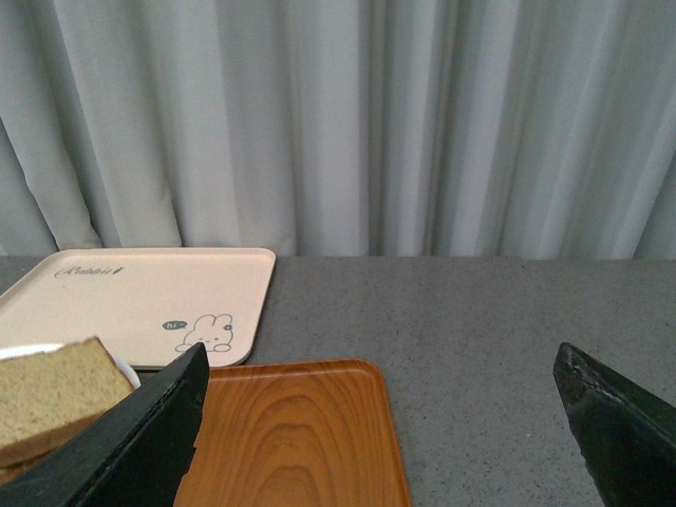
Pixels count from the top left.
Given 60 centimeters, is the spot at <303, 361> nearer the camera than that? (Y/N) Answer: Y
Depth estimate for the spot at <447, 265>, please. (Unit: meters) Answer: 0.68 meters
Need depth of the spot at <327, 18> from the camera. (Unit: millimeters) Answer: 528 millimeters
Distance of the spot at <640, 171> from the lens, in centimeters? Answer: 63 centimeters
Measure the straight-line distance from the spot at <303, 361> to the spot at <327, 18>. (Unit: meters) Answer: 0.42 meters
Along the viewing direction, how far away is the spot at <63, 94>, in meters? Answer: 0.58 meters
